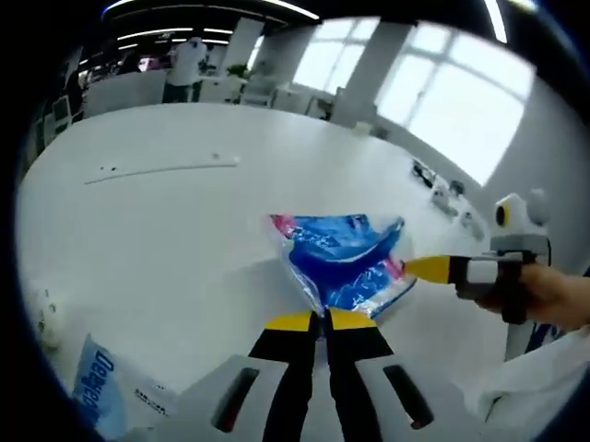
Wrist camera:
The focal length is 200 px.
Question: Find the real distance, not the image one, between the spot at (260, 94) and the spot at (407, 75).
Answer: Approx. 208.7 cm

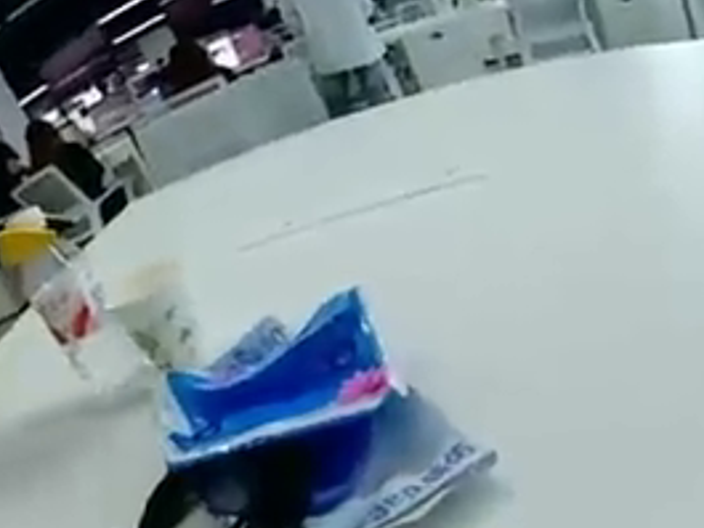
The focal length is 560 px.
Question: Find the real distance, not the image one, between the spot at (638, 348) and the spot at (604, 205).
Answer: Approx. 19.8 cm

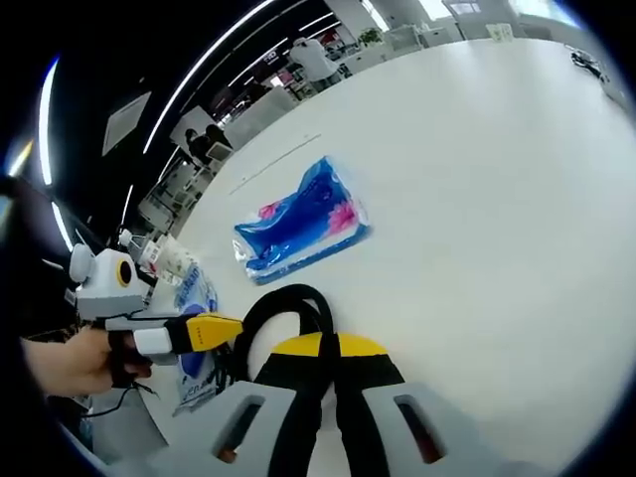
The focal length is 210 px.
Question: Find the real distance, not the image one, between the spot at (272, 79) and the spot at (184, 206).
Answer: Approx. 342.7 cm

